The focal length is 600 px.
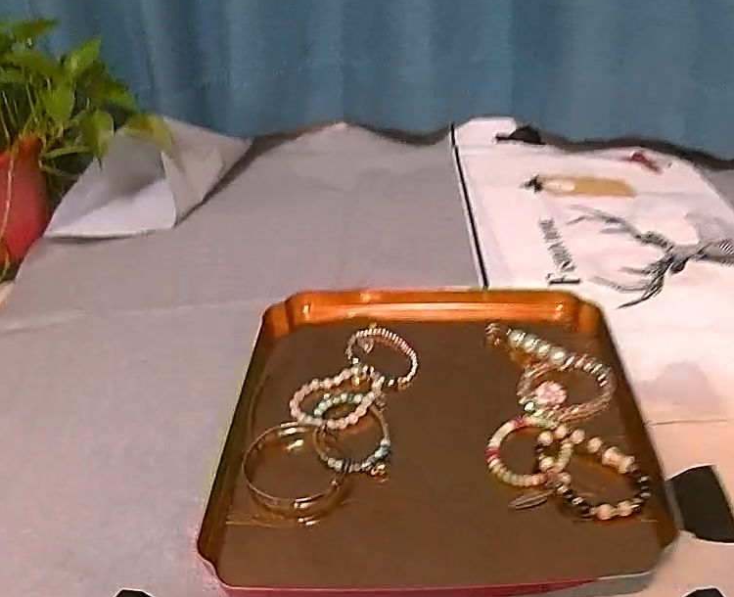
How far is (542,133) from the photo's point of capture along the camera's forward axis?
2.705 ft

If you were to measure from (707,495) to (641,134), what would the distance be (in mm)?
576

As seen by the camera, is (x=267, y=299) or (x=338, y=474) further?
(x=267, y=299)

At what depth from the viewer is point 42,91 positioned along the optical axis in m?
0.533

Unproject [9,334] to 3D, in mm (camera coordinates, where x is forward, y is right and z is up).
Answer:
(522, -354, -19)

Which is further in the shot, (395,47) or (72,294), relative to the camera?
(395,47)

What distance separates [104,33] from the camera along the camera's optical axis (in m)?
0.701

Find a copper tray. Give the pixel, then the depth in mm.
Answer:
[247,439], 368 mm

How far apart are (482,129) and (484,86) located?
0.072m

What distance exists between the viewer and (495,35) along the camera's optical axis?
742 millimetres

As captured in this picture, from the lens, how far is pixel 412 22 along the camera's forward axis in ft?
2.267

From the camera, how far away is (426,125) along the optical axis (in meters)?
0.761

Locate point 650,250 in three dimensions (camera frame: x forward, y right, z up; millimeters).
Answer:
(535, 269, 55)

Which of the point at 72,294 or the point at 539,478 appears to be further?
the point at 72,294

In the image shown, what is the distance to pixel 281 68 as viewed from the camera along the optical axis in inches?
29.71

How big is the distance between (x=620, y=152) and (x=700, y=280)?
33.8 cm

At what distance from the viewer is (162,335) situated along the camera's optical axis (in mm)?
481

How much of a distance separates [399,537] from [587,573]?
0.331ft
